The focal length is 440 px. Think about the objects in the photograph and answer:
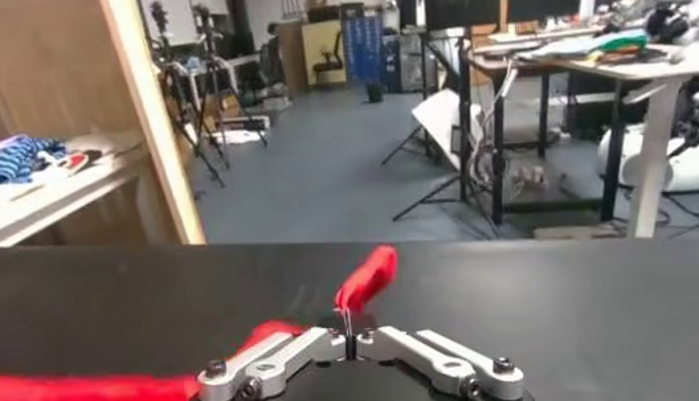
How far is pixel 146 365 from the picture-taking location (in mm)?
312

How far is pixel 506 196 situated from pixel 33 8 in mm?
2190

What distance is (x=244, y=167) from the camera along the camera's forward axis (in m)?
3.70

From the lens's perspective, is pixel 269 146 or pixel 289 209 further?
pixel 269 146

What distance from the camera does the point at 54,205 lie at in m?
0.81

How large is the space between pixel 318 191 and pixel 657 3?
81.26 inches

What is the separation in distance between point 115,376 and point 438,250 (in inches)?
11.55

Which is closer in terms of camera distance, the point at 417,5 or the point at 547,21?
the point at 417,5

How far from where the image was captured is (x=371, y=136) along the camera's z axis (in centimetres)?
411.3

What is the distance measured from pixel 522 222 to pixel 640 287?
192.3cm

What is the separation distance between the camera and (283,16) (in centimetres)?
720.9

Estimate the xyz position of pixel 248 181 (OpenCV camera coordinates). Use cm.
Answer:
(-79.1, -14.3, 335.6)

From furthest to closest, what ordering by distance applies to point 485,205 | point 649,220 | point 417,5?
point 417,5, point 485,205, point 649,220

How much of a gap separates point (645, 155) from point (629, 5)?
1.56 m

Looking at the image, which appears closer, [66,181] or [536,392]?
[536,392]

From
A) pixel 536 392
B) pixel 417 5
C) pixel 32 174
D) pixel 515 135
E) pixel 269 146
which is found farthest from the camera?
pixel 269 146

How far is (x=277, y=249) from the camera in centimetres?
46.0

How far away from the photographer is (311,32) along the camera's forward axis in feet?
24.04

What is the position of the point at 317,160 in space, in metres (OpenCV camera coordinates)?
(-0.273, -0.326, 3.613)

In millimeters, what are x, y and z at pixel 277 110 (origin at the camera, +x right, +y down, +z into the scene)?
(-960, -1185, 5748)

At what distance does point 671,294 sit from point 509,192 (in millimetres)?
2237

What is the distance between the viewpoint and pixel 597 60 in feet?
4.40

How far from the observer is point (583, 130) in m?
3.40
